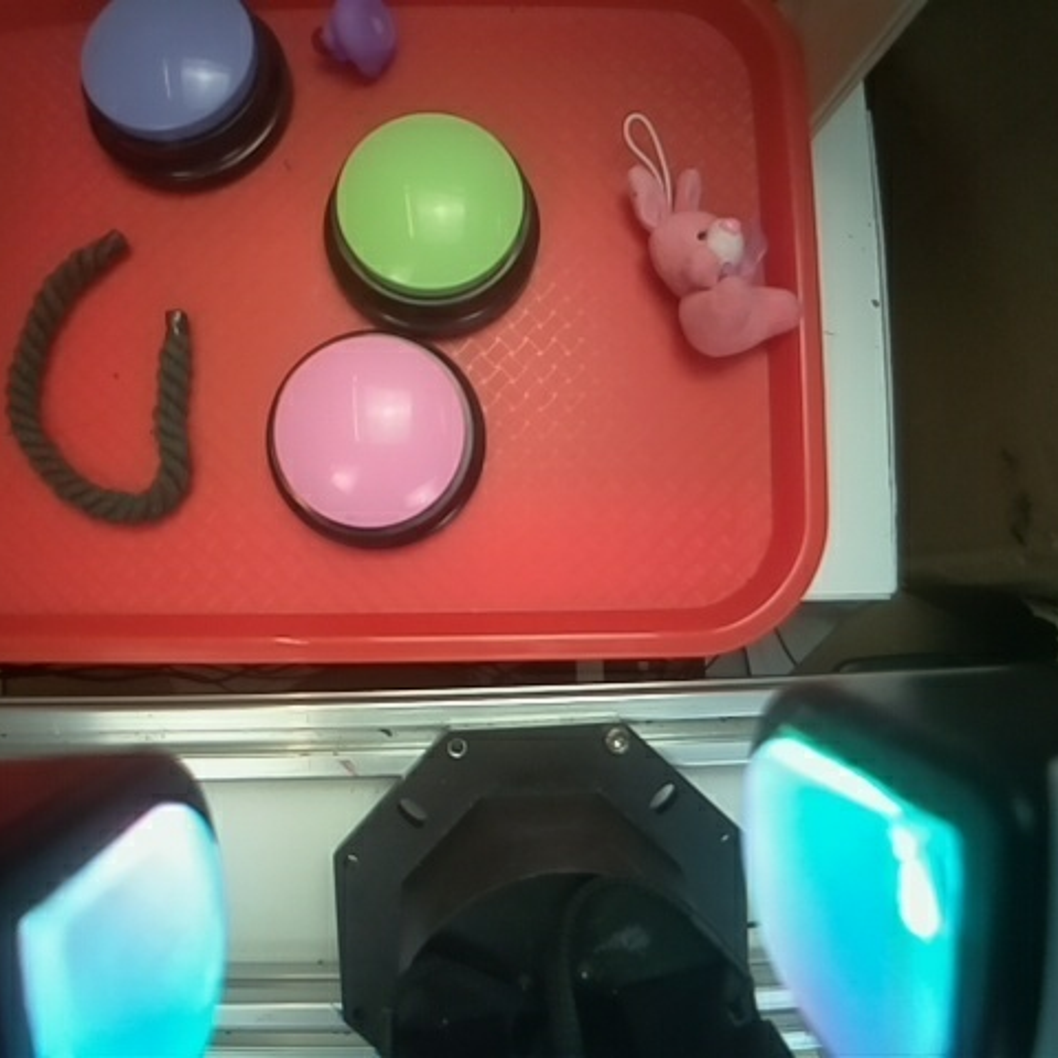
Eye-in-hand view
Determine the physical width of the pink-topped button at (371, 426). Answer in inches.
around 3.1 in
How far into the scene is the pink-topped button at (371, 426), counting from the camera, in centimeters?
around 26.7 cm
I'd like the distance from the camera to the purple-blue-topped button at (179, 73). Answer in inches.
around 10.4 in
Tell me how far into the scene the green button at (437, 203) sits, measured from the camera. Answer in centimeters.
around 26.7 cm
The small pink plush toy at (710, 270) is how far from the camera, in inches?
around 10.9 in
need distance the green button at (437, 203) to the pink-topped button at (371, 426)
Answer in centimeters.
around 8.7 cm
